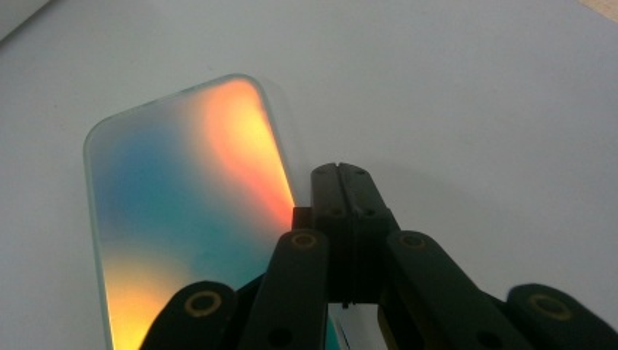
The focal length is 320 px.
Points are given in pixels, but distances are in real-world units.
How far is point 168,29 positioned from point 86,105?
0.047m

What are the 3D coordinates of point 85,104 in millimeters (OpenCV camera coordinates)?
(-94, -30, 132)

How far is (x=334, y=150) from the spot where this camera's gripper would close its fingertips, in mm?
19

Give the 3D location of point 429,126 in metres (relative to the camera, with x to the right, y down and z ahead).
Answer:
(0.046, -0.019, 0.118)

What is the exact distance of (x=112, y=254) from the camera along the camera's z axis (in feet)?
0.377

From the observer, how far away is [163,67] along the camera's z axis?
0.439 feet

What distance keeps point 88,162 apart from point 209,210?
64mm

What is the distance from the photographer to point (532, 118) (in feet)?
0.380

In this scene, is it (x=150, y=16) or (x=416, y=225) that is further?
(x=150, y=16)

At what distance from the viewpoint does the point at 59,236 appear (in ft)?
0.391

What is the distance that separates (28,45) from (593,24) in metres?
0.236

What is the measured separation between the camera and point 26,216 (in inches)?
4.81

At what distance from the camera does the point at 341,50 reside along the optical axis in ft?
0.424

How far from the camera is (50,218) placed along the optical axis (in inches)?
4.77

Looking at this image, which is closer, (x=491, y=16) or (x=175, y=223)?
(x=175, y=223)

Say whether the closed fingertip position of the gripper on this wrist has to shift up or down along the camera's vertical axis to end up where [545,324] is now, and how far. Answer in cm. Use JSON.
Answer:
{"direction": "down", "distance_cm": 1.7}

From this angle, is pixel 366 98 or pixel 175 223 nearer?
pixel 175 223

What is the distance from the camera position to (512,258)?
0.345 ft

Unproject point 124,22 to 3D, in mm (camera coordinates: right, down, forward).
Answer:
(-82, -69, 140)

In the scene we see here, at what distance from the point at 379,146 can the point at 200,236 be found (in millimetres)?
70

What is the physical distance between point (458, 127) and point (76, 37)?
6.56 inches

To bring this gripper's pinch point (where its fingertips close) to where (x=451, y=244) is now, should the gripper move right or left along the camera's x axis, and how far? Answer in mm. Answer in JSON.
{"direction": "right", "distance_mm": 40}

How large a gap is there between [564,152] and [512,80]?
3.2 cm

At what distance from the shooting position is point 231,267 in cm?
9.4

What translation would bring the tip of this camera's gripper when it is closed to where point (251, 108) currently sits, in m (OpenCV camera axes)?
(-0.031, -0.035, 0.012)
